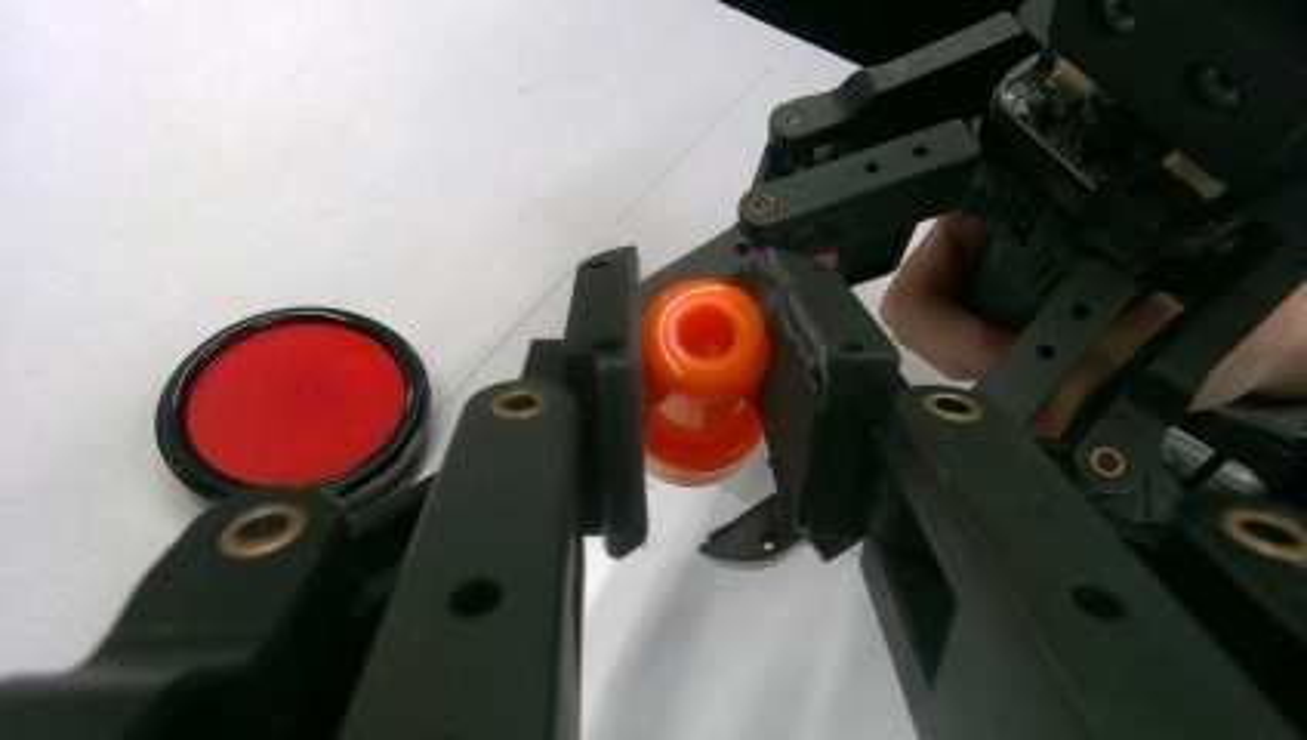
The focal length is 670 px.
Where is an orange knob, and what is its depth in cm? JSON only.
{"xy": [704, 331], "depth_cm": 10.7}
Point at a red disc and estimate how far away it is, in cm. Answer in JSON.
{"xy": [297, 396], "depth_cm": 18.7}
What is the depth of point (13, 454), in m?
0.170
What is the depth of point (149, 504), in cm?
17.1
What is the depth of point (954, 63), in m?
0.141
